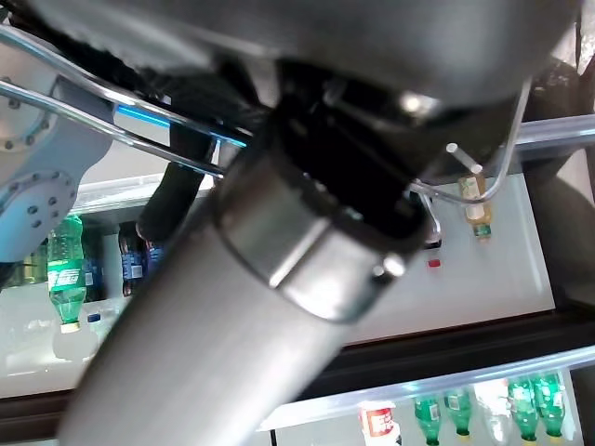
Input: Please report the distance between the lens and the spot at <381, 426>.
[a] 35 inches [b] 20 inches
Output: b
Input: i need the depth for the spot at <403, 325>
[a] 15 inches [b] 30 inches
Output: b
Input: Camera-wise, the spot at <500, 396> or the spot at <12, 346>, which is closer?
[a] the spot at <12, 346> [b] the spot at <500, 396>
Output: b
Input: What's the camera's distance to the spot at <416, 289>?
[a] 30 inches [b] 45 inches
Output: a
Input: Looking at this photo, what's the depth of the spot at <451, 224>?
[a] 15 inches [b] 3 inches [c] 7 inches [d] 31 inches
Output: d
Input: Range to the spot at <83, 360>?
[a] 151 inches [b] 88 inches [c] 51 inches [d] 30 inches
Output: d
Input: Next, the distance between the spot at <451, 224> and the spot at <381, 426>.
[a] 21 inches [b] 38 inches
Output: a
